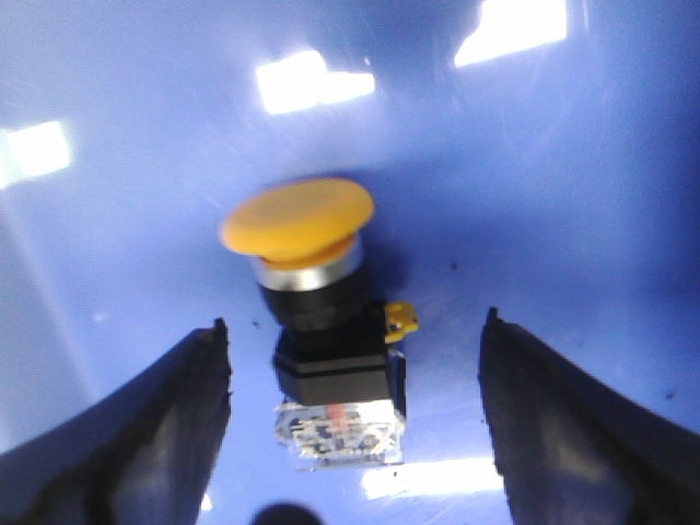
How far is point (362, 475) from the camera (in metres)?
0.174

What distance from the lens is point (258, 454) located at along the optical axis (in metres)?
0.174

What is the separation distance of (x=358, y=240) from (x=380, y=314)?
22 millimetres

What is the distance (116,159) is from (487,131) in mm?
96

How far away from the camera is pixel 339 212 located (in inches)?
4.83

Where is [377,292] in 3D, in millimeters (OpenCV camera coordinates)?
(8, 14, 149)

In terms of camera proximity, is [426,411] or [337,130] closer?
[337,130]

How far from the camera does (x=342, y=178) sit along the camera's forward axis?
0.139m

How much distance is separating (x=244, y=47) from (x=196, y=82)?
0.050 ft

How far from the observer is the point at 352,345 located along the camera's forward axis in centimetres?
12.8

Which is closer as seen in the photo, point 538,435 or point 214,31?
point 538,435

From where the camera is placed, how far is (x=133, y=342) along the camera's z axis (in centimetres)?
16.4

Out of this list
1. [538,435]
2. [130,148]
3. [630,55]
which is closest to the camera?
[538,435]

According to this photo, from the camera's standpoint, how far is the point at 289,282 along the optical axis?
4.77 inches

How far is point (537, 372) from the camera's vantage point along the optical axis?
0.296 ft

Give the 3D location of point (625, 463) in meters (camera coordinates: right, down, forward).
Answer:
(0.032, 0.026, 0.063)

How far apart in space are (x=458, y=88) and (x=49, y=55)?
0.334 ft

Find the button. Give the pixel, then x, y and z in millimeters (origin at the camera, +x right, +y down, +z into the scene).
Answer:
(316, 318), at (-8, 18, 125)
